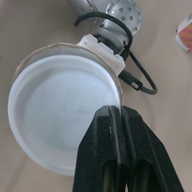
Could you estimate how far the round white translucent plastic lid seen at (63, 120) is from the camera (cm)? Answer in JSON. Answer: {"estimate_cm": 10.8}
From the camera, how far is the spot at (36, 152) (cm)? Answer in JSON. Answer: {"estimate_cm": 10.1}
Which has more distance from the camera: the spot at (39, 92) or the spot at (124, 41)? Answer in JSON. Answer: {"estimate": "spot at (124, 41)"}
